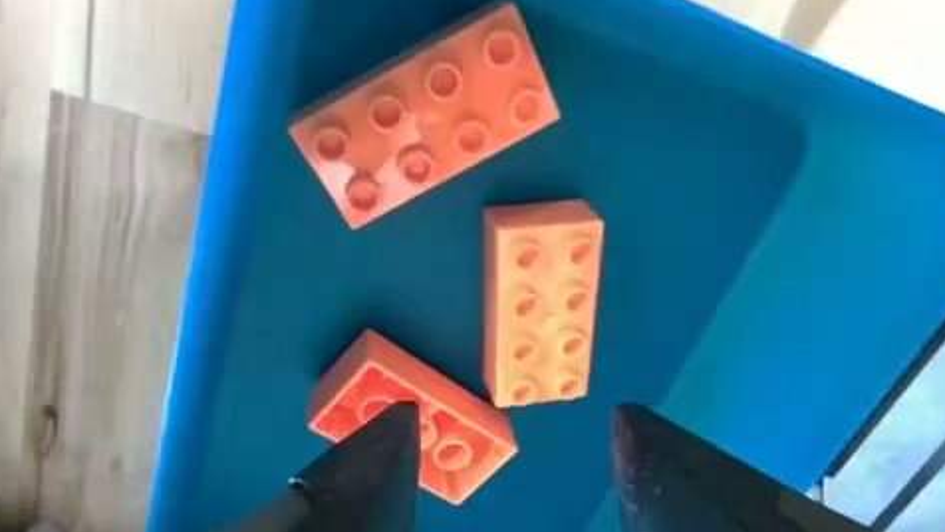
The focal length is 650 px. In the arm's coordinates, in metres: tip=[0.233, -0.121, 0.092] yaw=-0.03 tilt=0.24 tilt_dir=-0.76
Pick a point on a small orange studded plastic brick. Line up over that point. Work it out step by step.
Small orange studded plastic brick: pixel (455, 100)
Where the gripper would land: (438, 220)
Gap right in the picture ~ 0.002 m
Gap up in the picture ~ 0.041 m
Picture right, in the arm's axes = (cos(yaw), sin(yaw)) = (cos(-0.03), sin(-0.03)) = (1.000, -0.030)
Picture up, in the arm's axes = (-sin(yaw), cos(yaw)) = (0.030, 1.000)
Move = gap right * picture right + gap up * picture up = 0.002 * (1.000, -0.030) + 0.041 * (0.030, 1.000) = (0.003, 0.041) m
New position = tip + move = (0.233, -0.121) + (0.003, 0.041) = (0.236, -0.080) m
Length of the move = sqrt(0.003**2 + 0.041**2) = 0.041 m
Already lined up (within 0.02 m)? 0.041 >= 0.02, so no
